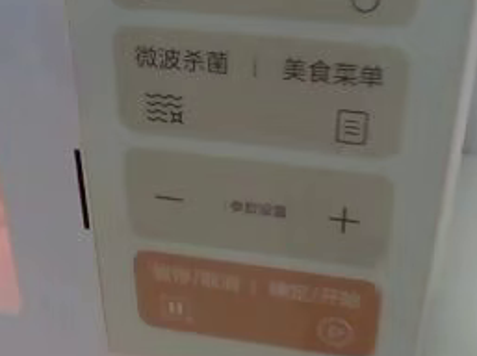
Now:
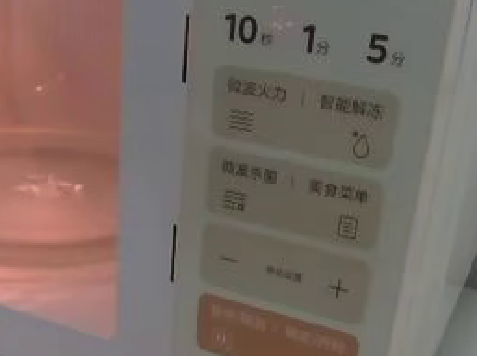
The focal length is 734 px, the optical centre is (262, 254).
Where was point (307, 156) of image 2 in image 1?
[275, 22]
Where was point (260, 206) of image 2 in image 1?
[208, 112]
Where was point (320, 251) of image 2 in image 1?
[311, 169]
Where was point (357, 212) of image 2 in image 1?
[366, 102]
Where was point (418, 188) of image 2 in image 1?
[464, 50]
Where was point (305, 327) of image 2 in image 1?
[299, 279]
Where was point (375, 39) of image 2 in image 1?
out of view
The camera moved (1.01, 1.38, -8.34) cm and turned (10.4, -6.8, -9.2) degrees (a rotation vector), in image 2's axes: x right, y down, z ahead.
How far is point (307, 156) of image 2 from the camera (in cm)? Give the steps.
Same point in image 1: (275, 22)
Lens distortion: small
Without the rotation = (275, 22) rotated by (-10.4, 6.8, 9.2) degrees = (386, 172)
Parallax in x = 386 - 307 = 79 px
Pixels from centre = 386 - 262 = 124 px
Depth = (focal length × move right - pixels from centre × move ahead) / parallax = (734 × 1.01 - 124 × (-8.34)) / 79 = (741.34 - (-1034.16)) / 79 = 1775.5 / 79 = 22.5 cm
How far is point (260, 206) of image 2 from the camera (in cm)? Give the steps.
Same point in image 1: (208, 112)
Lens distortion: small
Without the rotation = (208, 112) rotated by (-10.4, 6.8, 9.2) degrees = (308, 247)
Parallax in x = 308 - 260 = 48 px
Pixels from centre = 308 - 262 = 46 px
Depth = (focal length × move right - pixels from centre × move ahead) / parallax = (734 × 1.01 - 46 × (-8.34)) / 48 = (741.34 - (-383.64)) / 48 = 1124.98 / 48 = 23.4 cm
